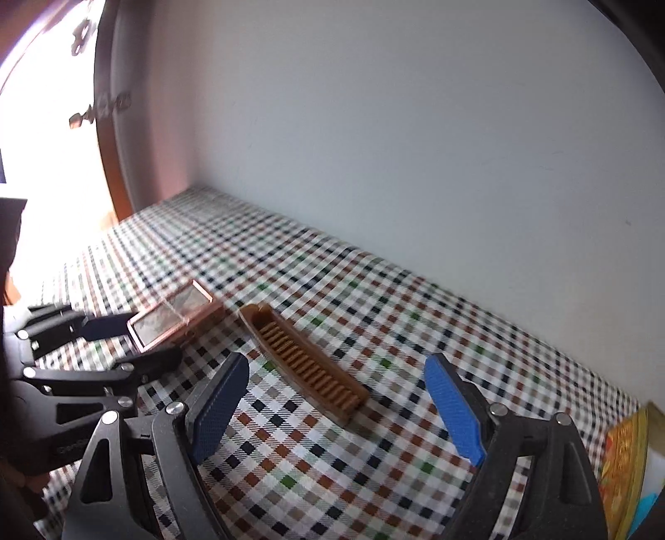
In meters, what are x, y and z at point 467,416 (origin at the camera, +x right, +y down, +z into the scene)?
(0.045, 0.045, 0.071)

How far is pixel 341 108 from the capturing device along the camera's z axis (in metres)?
0.214

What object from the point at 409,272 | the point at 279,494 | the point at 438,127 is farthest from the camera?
the point at 409,272

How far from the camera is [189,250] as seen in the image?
0.325 m

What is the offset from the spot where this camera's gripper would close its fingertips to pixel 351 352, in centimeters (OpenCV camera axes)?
(1.4, 2.6, 10.4)

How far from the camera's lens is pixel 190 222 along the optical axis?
0.377 m

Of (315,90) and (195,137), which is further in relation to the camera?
(195,137)

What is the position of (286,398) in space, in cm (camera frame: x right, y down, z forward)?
(-4.1, 9.4, 19.7)

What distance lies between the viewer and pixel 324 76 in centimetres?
19.6

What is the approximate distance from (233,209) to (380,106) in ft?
1.003

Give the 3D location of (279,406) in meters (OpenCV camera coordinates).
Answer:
(-0.046, 0.100, 0.191)

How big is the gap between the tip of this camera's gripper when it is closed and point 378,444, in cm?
10.4

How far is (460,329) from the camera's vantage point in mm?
256

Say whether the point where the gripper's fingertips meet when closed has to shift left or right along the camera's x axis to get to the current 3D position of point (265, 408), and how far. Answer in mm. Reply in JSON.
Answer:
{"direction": "left", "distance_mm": 58}

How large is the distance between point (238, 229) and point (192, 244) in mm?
75

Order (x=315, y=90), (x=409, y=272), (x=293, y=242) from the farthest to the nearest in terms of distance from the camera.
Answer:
(x=293, y=242), (x=409, y=272), (x=315, y=90)

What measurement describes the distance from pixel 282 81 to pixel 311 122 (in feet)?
0.217

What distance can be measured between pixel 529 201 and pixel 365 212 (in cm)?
17.9

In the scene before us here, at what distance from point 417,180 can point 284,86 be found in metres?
0.188

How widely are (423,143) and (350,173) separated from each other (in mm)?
90

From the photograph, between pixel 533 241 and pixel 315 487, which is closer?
pixel 315 487

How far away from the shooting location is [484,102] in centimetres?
14.0

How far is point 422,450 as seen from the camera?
16.6 centimetres

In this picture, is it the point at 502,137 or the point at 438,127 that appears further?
the point at 438,127

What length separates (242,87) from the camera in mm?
244

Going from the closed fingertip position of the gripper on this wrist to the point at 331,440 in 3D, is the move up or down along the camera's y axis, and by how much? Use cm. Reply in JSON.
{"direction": "down", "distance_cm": 8.5}

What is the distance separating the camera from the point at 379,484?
147mm
